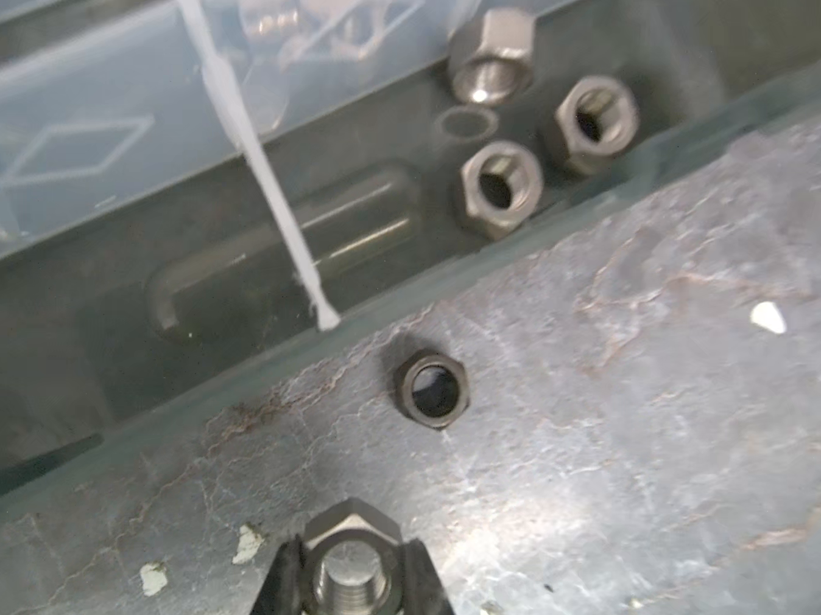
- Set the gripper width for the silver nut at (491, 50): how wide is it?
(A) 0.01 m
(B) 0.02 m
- B
